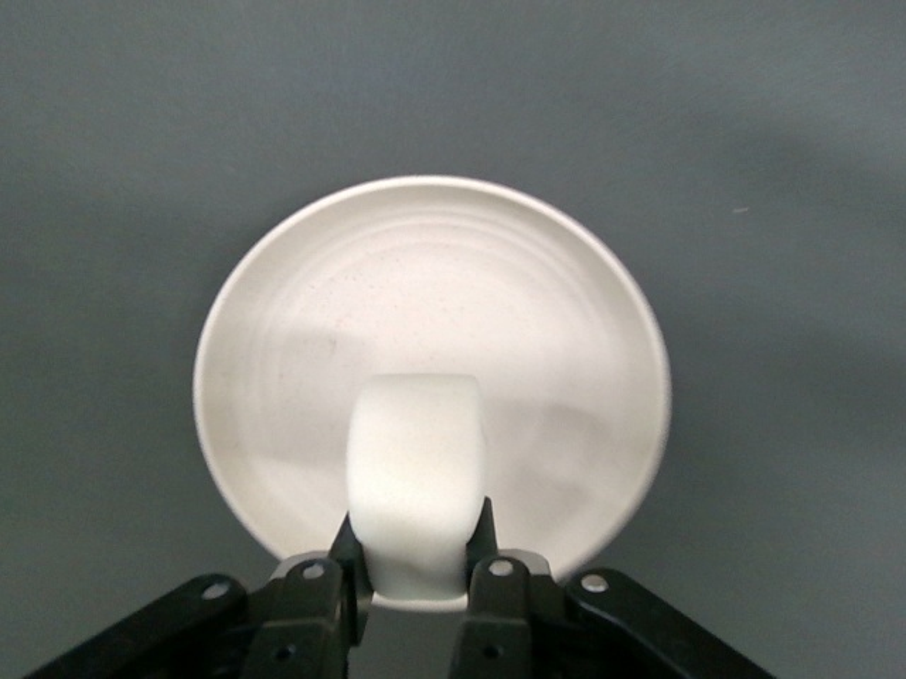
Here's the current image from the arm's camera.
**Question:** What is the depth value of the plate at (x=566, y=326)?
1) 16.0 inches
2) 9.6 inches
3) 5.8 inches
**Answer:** 2

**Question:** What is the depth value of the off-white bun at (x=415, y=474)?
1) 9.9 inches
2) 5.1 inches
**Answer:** 2

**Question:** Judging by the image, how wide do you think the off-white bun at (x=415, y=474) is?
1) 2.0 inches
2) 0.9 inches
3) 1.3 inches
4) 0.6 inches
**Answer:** 3

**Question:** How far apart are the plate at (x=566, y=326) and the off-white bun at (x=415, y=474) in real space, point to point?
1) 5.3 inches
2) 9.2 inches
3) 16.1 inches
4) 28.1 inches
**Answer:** 1

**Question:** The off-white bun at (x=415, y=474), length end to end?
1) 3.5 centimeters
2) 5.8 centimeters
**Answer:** 2

